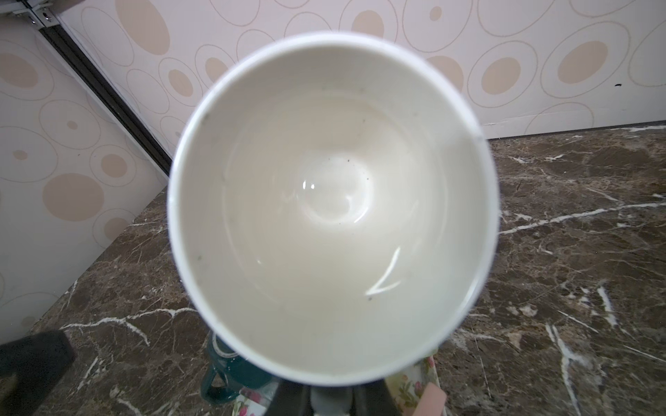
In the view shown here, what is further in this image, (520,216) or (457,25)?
(457,25)

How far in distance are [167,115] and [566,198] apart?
0.857 m

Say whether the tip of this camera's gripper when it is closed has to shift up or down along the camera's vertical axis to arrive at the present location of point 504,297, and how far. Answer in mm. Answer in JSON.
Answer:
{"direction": "down", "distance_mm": 47}

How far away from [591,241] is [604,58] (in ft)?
0.966

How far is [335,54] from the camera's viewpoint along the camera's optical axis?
0.188 ft

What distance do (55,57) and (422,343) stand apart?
0.859 metres

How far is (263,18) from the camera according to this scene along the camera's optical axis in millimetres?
433

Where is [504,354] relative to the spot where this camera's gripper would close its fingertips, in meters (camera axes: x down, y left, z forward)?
(0.088, -0.173, 0.138)

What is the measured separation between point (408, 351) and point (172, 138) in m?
0.811

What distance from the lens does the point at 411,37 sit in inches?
16.05

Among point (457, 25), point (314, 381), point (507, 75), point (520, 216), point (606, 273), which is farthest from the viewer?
point (507, 75)

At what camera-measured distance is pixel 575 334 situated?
230 millimetres

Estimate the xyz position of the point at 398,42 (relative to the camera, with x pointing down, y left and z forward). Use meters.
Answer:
(-0.274, -0.120, 0.416)

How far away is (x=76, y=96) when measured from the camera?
55.1 centimetres

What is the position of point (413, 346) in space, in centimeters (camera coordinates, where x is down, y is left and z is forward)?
(3.6, -2.2, 6.4)

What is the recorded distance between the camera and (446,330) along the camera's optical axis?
0.062m

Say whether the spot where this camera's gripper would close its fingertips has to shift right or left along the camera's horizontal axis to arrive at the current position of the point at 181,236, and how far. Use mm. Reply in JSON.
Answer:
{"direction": "left", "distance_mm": 38}

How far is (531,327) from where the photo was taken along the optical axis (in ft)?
0.797

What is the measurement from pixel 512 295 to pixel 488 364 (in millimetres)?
257

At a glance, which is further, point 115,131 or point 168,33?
point 115,131

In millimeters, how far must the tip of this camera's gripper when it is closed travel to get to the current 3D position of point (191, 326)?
348

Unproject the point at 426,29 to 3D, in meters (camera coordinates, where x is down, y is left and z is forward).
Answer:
(-0.280, -0.162, 0.395)

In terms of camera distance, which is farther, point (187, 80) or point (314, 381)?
point (187, 80)

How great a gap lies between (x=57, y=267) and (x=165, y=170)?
32.4 centimetres

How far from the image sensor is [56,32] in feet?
1.643

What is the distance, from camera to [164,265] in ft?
1.486

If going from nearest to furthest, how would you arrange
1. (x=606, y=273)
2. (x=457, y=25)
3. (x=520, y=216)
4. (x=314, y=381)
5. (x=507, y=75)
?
(x=314, y=381), (x=606, y=273), (x=520, y=216), (x=457, y=25), (x=507, y=75)
